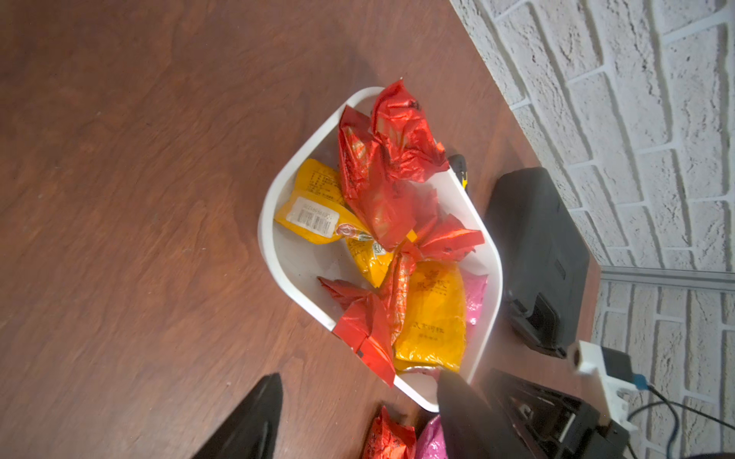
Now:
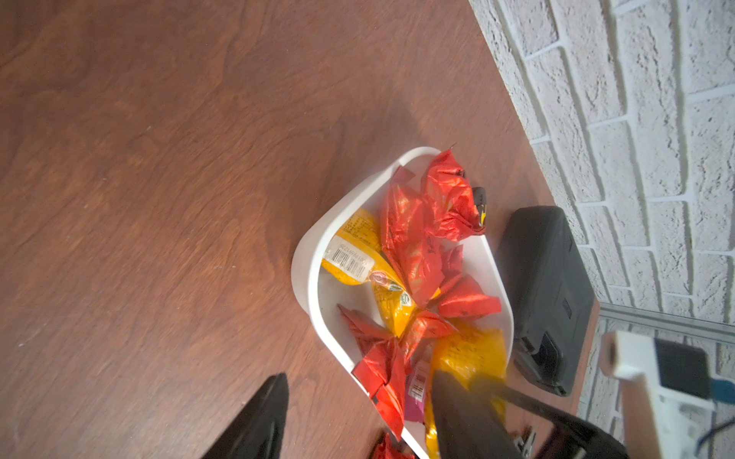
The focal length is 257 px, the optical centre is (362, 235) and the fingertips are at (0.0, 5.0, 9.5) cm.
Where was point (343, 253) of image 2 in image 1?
[307, 212]
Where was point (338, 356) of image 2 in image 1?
[320, 320]
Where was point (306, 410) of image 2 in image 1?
[295, 388]
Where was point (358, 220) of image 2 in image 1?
[320, 178]
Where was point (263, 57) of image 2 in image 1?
[212, 36]
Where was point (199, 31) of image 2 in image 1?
[141, 12]
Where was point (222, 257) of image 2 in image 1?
[190, 239]
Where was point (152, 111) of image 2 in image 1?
[100, 96]
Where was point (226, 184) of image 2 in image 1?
[187, 167]
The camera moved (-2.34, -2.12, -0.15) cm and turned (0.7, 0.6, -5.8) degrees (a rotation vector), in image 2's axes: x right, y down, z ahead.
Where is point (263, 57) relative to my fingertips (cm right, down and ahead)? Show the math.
Same point in image 1: (212, 36)
Lens distortion: small
With the camera's turn undone = (212, 36) rotated by (-0.7, -0.6, 5.8) degrees = (231, 26)
Disparity in x = 231 - 263 = -32 px
Pixels from centre = 231 - 362 = -131 px
Depth = (focal length * move right - pixels from centre * move ahead) / disparity = (257 * (-2.34) - (-131) * (-0.15)) / (-32) = (-601.38 - 19.65) / (-32) = -621.03 / (-32) = 19.4 cm
Right of the camera: about -7.5 cm
Down from the camera: about -12.6 cm
From the fingertips = (right, down, depth) - fingertips = (-7.5, -12.6, 19.4) - (0.0, 5.0, 9.5) = (-7.5, -17.6, 9.9) cm
Between the fingers? no
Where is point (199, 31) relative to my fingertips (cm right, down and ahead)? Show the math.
Same point in image 1: (141, 12)
Lens distortion: small
With the camera's turn undone = (141, 12) rotated by (-0.7, -0.6, 5.8) degrees = (162, -6)
Disparity in x = 162 - 199 = -37 px
Pixels from centre = 162 - 362 = -200 px
Depth = (focal length * move right - pixels from centre * move ahead) / disparity = (257 * (-2.34) - (-200) * (-0.15)) / (-37) = (-601.38 - 30) / (-37) = -631.38 / (-37) = 17.1 cm
Right of the camera: about -10.9 cm
Down from the camera: about -12.8 cm
From the fingertips = (right, down, depth) - fingertips = (-10.9, -12.8, 17.1) - (0.0, 5.0, 9.5) = (-10.9, -17.8, 7.6) cm
Between the fingers? no
